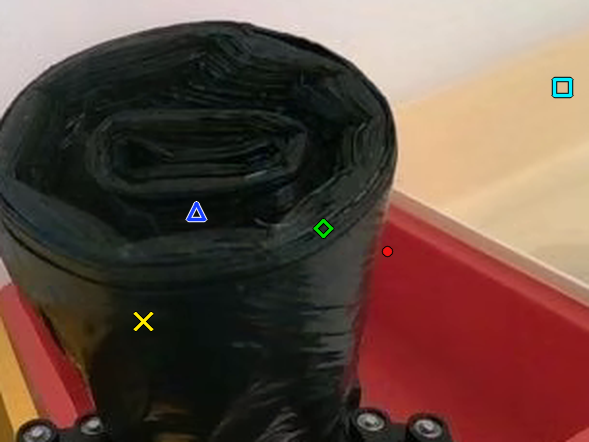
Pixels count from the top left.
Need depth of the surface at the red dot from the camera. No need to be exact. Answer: 37 cm
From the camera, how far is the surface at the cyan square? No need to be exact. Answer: 52 cm
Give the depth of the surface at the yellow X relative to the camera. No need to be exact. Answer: 9 cm
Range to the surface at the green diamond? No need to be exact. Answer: 9 cm
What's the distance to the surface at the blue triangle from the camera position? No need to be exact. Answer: 10 cm
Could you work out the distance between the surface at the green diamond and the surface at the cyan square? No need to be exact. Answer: 46 cm
